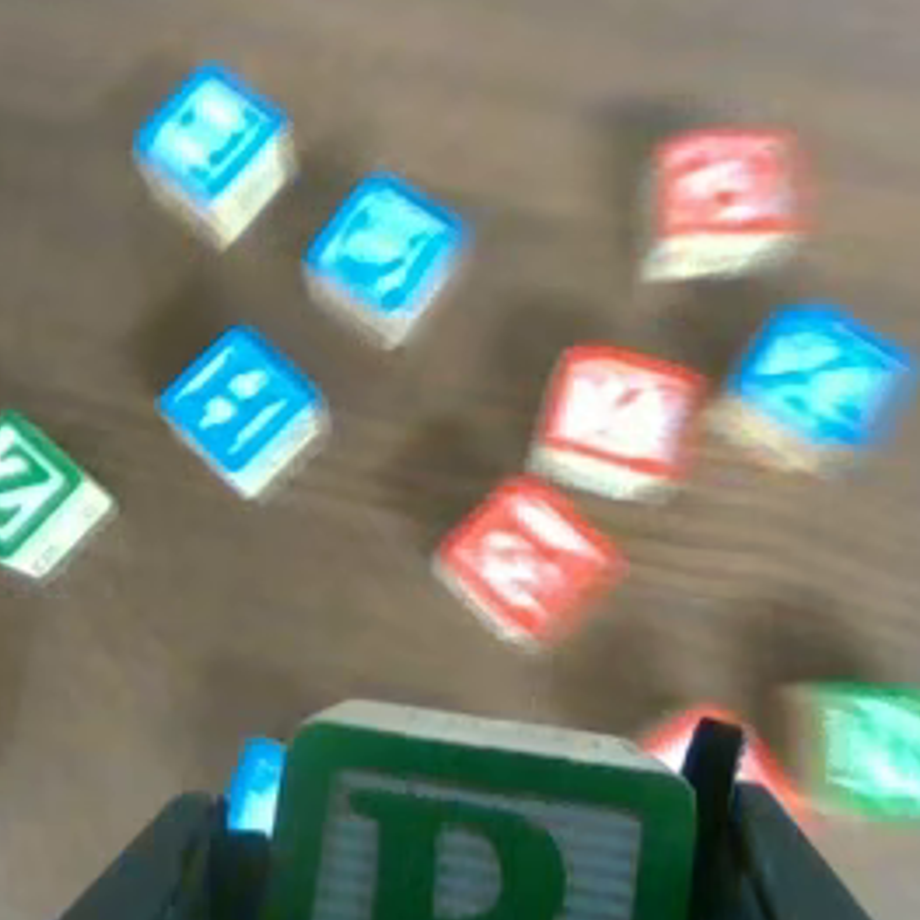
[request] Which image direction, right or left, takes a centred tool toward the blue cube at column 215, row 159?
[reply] left
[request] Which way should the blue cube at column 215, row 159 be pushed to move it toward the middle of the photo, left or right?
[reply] right
